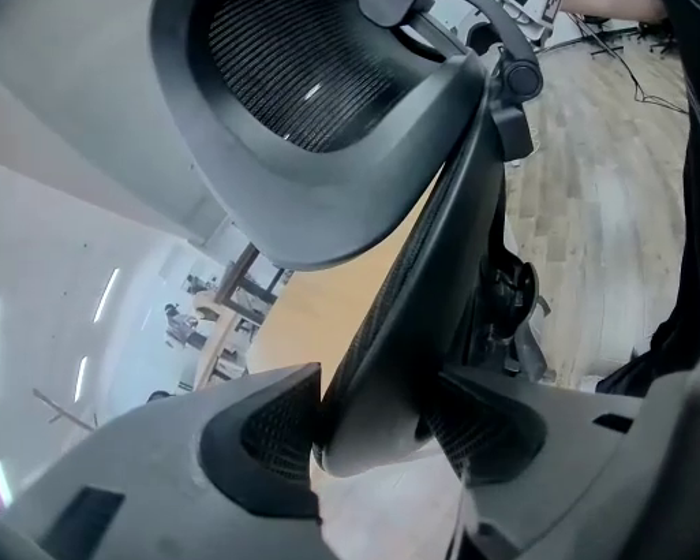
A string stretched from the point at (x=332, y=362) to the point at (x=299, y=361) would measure 7 in.
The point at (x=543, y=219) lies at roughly 35 in from the camera.
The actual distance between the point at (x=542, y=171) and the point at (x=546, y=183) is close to 6 in.
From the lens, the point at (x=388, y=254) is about 23 in away.
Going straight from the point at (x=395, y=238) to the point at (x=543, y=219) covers 43 in.
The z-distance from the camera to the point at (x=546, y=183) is 38 in.
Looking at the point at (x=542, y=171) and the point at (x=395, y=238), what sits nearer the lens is the point at (x=395, y=238).
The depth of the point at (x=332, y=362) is 20 in.
